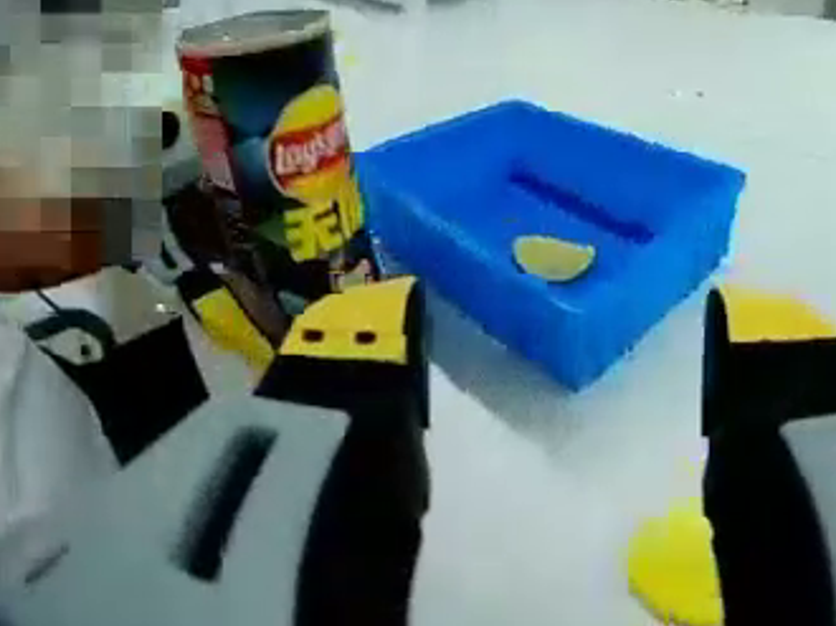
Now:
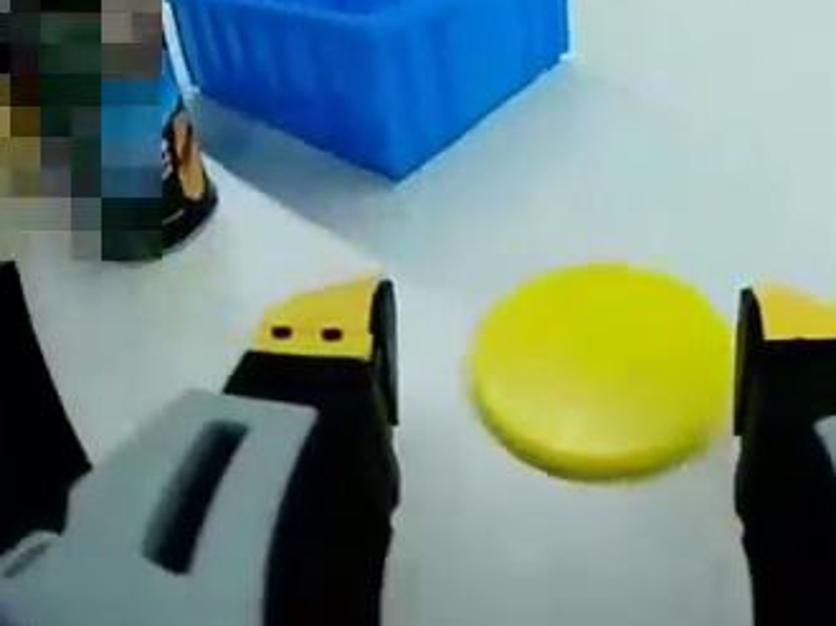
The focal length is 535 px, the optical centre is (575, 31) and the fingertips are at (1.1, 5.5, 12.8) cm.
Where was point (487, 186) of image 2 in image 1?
[646, 404]
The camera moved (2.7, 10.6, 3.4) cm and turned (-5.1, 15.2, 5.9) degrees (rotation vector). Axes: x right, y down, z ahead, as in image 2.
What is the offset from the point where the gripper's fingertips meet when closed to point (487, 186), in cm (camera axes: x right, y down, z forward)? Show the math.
Match in image 1: (646, 404)
Lens distortion: too large to triangulate
Depth by eye ~ 20.9 cm
Right of the camera ~ -3.6 cm
Down from the camera ~ 6.3 cm
Offset = (right, down, depth) - fingertips = (-3.6, 6.3, 20.9) - (1.1, 5.5, 12.8) = (-4.7, 0.8, 8.1) cm
Between the fingers? no
